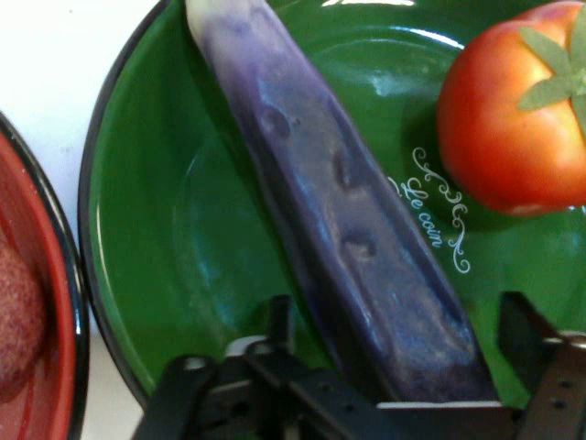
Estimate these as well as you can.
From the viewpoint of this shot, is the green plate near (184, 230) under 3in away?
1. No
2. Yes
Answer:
1
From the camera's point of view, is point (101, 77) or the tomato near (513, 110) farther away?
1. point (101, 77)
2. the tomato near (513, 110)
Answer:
1
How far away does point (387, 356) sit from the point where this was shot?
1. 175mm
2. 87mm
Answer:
1
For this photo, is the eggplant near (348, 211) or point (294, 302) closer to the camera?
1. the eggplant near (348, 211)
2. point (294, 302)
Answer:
1
